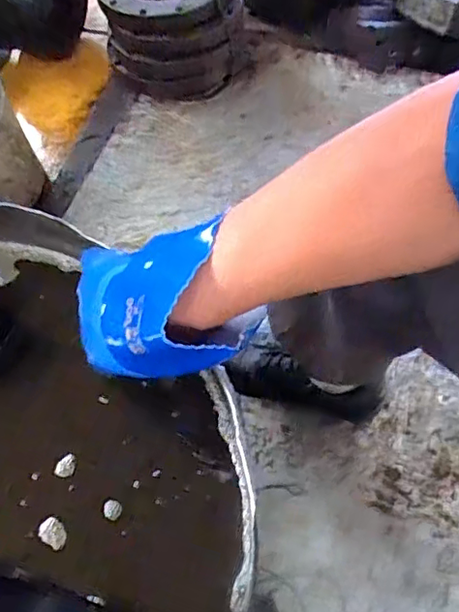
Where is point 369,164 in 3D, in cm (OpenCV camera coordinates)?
(7.3, -7.4, 30.1)

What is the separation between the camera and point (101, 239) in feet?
3.31

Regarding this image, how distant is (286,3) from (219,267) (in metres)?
1.13

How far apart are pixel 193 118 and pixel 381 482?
76.0 centimetres

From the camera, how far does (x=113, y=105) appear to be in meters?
1.15

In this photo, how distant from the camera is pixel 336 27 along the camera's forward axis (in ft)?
3.96

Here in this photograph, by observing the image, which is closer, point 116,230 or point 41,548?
point 41,548

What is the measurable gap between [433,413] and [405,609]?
26.7 cm

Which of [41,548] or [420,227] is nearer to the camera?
[420,227]

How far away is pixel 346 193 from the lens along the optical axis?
0.31 meters

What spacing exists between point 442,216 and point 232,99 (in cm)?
94.1

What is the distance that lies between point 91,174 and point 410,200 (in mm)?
850

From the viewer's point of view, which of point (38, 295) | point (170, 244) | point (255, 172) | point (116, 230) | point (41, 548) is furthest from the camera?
point (255, 172)

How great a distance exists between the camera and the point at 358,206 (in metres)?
0.30

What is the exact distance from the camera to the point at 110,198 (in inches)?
41.20

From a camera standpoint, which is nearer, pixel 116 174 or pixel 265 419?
pixel 265 419

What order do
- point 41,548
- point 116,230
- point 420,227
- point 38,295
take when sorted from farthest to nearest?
point 116,230 → point 38,295 → point 41,548 → point 420,227

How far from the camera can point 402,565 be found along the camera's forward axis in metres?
0.73

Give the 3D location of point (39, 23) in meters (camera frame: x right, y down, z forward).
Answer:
(-0.371, -0.552, 1.165)

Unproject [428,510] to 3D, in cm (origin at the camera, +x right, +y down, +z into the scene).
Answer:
(26.7, 27.5, 76.1)

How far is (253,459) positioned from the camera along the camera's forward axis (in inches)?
31.28

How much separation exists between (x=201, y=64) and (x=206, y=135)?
0.463 ft

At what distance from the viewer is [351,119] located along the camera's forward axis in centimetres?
120.2
